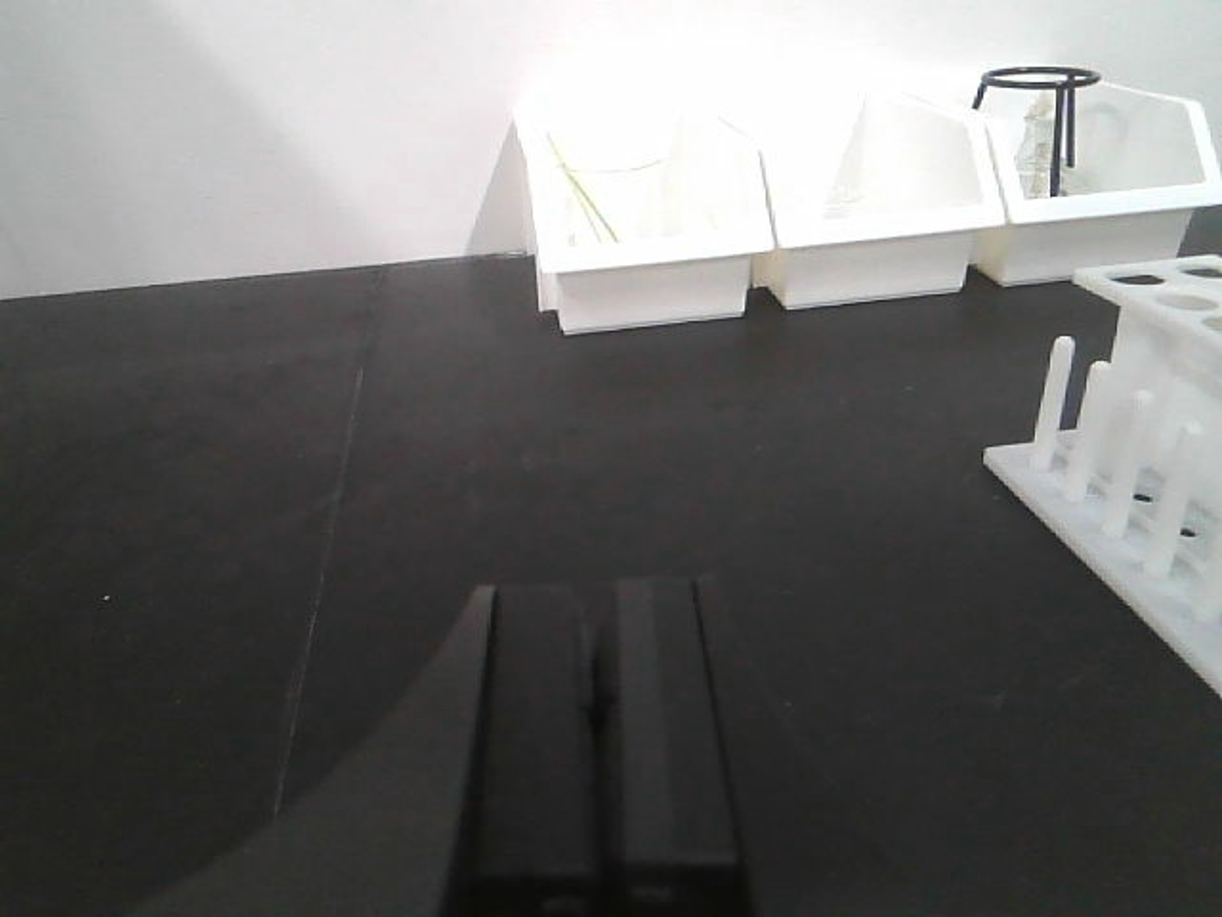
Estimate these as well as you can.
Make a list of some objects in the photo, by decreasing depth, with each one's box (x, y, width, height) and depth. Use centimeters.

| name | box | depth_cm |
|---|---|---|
| white plastic bin | [516, 103, 257, 231] | 81.5 |
| white plastic bin | [747, 92, 255, 217] | 77.9 |
| white plastic bin | [976, 82, 246, 203] | 69.6 |
| black ring stand | [972, 67, 130, 130] | 65.7 |
| white test tube rack | [983, 256, 239, 439] | 39.9 |

